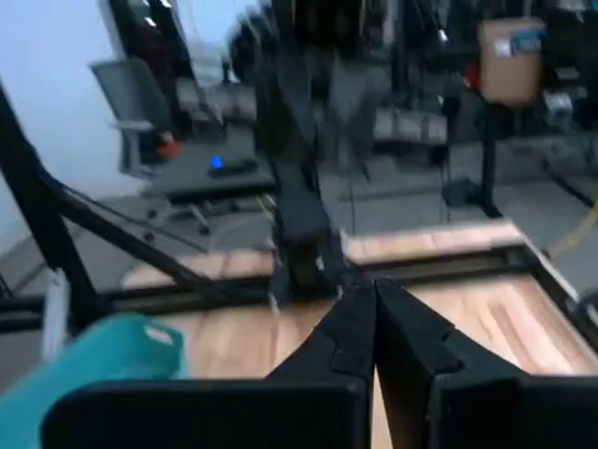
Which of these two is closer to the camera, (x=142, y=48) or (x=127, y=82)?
(x=127, y=82)

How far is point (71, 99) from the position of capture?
3156 mm

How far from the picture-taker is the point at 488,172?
2594mm

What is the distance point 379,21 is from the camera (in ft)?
0.84

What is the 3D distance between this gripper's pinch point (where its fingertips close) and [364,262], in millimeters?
616

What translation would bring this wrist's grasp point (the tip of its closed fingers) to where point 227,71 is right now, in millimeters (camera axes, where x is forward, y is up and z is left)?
(156, 117, 67)

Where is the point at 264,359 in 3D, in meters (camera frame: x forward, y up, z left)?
(0.563, -0.187, 0.046)

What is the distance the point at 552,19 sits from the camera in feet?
5.91

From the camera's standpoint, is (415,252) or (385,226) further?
(385,226)

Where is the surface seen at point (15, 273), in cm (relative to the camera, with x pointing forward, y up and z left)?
(275.4, -31.6, 180.7)

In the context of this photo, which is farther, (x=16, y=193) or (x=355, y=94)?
(x=16, y=193)

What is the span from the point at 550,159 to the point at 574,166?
22.1 centimetres

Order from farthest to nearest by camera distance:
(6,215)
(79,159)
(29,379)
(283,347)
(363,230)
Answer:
(79,159), (6,215), (363,230), (283,347), (29,379)

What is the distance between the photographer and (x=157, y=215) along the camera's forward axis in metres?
3.25

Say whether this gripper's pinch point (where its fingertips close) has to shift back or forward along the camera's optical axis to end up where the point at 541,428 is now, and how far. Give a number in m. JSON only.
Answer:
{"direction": "back", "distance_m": 0.075}

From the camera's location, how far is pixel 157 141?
111.98 inches

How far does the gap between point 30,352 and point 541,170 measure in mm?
3534

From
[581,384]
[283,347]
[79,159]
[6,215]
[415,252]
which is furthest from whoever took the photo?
[79,159]

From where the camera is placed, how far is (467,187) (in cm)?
280.1

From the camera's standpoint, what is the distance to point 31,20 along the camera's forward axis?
114.15 inches

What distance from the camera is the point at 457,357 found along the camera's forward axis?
61mm

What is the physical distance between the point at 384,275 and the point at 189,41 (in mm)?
2792

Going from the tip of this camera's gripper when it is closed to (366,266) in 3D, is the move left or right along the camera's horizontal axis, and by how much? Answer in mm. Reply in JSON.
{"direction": "right", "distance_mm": 99}

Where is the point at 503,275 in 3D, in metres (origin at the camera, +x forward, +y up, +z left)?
(0.634, -0.084, -0.339)

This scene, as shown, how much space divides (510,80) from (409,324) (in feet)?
7.78

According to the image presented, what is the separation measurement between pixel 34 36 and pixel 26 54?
0.13 metres

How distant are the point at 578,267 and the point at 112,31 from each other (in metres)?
3.64
